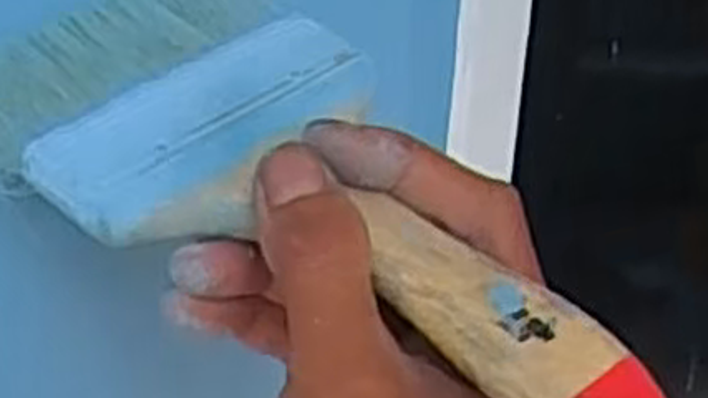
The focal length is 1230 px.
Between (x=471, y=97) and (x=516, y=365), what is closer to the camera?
(x=516, y=365)

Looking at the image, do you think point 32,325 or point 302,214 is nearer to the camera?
point 302,214

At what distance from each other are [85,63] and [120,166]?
0.04 metres

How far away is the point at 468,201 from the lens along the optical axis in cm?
29.0

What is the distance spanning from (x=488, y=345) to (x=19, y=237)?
16.2cm

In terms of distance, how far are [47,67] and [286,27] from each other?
6.6cm

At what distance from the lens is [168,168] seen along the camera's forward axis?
0.987 ft

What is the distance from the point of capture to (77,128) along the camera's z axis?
31.1 centimetres

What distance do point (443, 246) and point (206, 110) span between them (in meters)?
0.07

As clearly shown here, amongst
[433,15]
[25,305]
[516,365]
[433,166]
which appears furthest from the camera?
[433,15]

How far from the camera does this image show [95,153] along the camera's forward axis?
1.000ft

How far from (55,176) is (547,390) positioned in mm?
129

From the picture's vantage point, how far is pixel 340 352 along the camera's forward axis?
26.4 centimetres

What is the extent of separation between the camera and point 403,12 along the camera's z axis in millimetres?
459

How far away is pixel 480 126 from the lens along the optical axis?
51.7 cm

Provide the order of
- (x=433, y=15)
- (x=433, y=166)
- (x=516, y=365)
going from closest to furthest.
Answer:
(x=516, y=365) → (x=433, y=166) → (x=433, y=15)

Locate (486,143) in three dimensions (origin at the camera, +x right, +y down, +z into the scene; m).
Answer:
(0.056, -0.024, 0.522)

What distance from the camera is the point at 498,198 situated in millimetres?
291

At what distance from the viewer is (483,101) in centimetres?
51.5

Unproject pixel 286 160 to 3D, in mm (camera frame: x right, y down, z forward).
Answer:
(-16, -9, 285)

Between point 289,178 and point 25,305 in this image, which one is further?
point 25,305

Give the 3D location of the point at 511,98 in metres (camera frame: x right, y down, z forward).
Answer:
(0.067, -0.043, 0.525)

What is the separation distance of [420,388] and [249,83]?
10.0 cm
